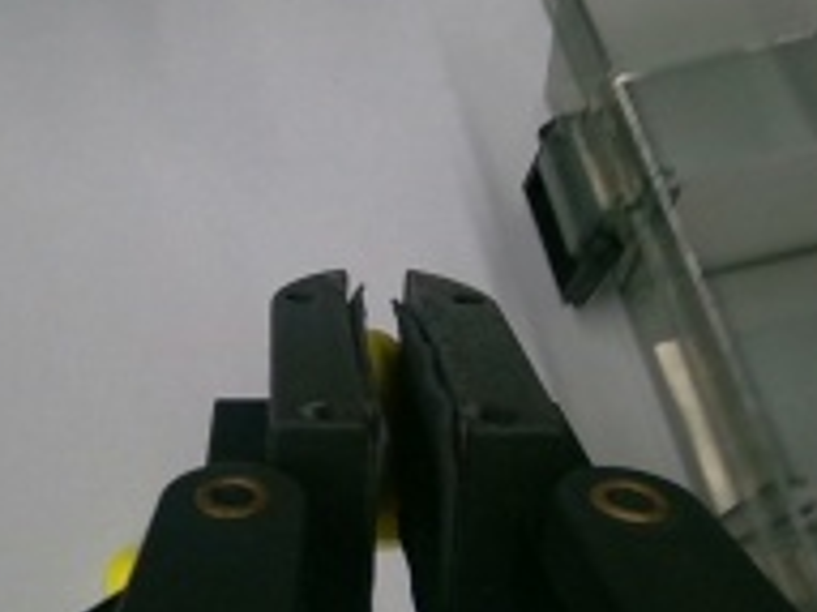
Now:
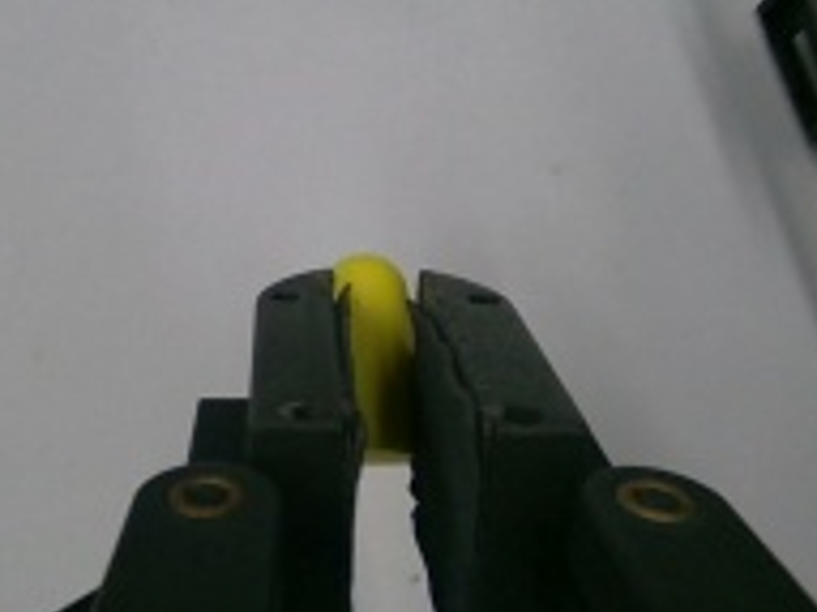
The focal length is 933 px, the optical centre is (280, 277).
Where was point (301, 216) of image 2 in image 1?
[137, 368]
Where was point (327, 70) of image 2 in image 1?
[167, 238]
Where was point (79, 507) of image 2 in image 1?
out of view
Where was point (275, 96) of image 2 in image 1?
[122, 261]
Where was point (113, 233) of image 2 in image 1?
out of view
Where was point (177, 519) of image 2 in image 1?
on the gripper
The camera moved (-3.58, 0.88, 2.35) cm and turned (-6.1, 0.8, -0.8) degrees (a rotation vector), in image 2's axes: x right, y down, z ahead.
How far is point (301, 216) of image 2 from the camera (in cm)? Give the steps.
Same point in image 1: (137, 368)
Lens distortion: small
Corrected for the turn = (137, 368) rotated by (6.1, -0.8, 0.8) degrees = (124, 266)
Shift in x = 124 − 301 = -177 px
Pixels from centre = 124 − 280 = -156 px
Depth = (focal length × move right − pixels from centre × move ahead) ÷ shift = (933 × (-3.58) − (-156) × 2.35) ÷ (-177) = (-3340.14 − (-366.6)) ÷ (-177) = -2973.54 ÷ (-177) = 16.8 cm
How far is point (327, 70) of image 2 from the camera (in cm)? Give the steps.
Same point in image 1: (167, 238)
Lens distortion: small
Corrected for the turn = (167, 238) rotated by (6.1, -0.8, 0.8) degrees = (154, 136)
Shift in x = 154 − 327 = -173 px
Pixels from centre = 154 − 280 = -126 px
Depth = (focal length × move right − pixels from centre × move ahead) ÷ shift = (933 × (-3.58) − (-126) × 2.35) ÷ (-173) = (-3340.14 − (-296.1)) ÷ (-173) = -3044.04 ÷ (-173) = 17.6 cm
